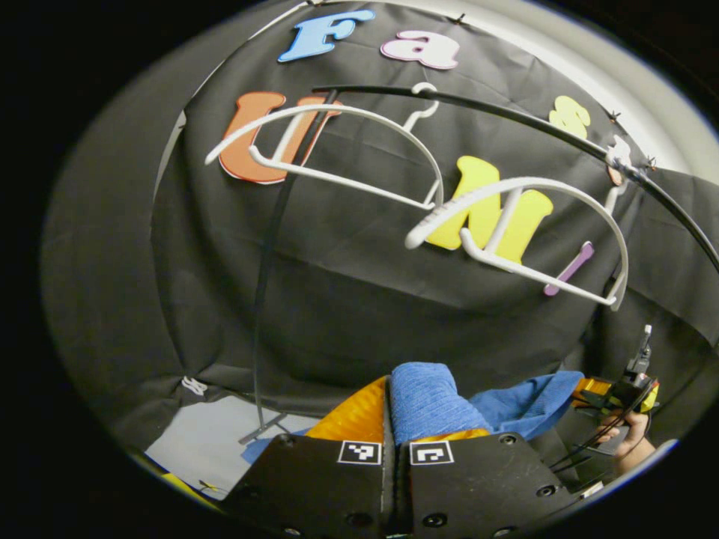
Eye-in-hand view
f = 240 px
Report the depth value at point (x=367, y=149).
484 mm.
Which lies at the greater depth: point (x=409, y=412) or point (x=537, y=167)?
Point (x=537, y=167).
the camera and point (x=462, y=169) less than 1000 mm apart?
Yes.
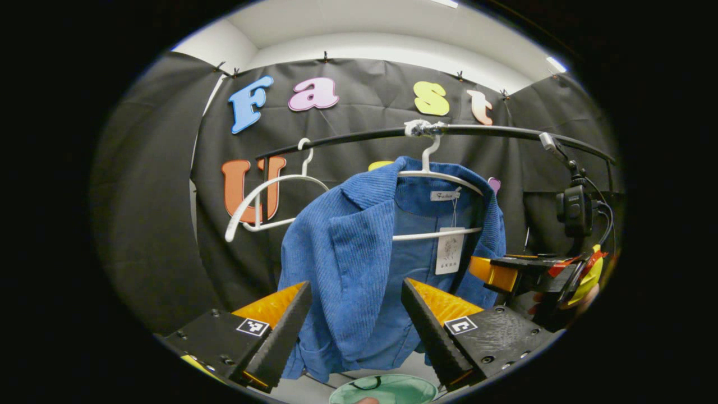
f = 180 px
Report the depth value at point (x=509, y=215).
601 mm.
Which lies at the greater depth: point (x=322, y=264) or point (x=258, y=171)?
Point (x=258, y=171).
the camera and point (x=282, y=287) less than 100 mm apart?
No.
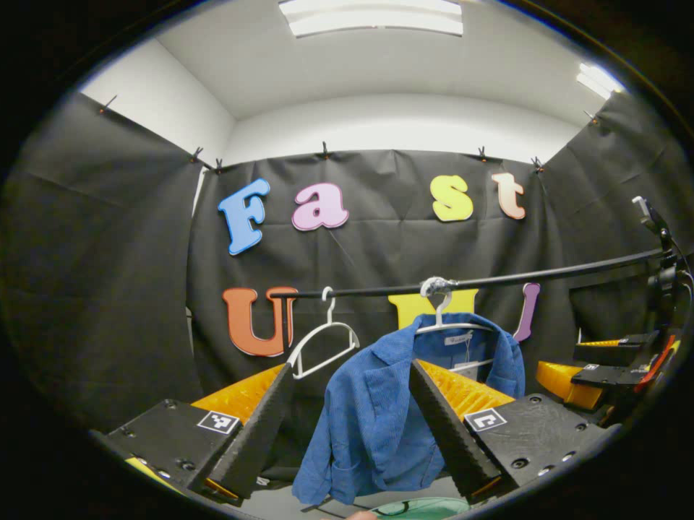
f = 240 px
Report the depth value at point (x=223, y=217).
905 mm.
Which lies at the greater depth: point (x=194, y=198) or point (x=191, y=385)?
Point (x=194, y=198).
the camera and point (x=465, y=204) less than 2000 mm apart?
Yes.
